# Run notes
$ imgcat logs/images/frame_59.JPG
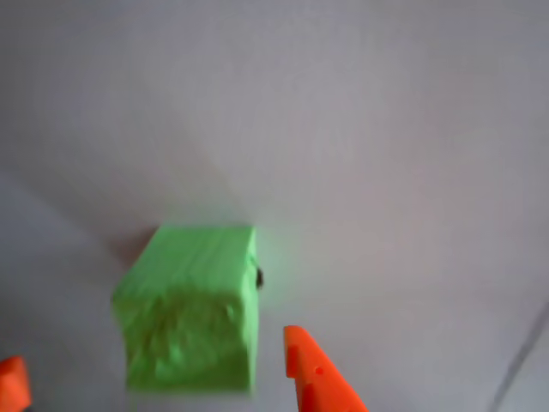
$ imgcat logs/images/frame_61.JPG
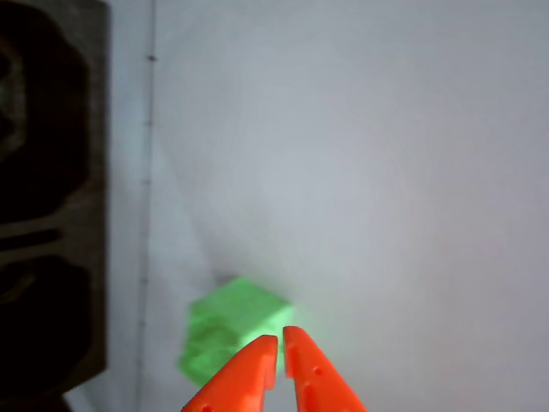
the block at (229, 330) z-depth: 112 mm
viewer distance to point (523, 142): 78 mm
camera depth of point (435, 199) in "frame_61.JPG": 93 mm
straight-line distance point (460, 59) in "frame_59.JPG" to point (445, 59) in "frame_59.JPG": 5 mm
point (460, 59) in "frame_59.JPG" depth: 95 mm
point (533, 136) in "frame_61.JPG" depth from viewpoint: 76 mm
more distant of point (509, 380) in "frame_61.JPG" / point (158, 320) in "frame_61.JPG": point (158, 320) in "frame_61.JPG"
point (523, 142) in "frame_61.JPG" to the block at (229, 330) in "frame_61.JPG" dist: 109 mm
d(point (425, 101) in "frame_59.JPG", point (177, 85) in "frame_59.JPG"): 84 mm
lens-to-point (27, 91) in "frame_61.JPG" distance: 161 mm
